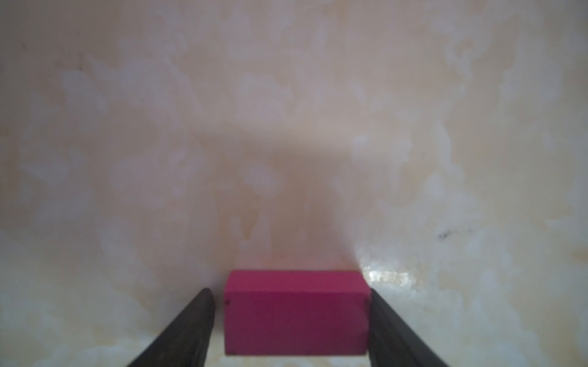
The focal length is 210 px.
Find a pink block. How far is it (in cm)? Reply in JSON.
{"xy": [291, 312], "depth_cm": 8.2}
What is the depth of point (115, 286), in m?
0.097
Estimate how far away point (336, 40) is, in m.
0.084
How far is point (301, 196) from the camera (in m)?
0.092
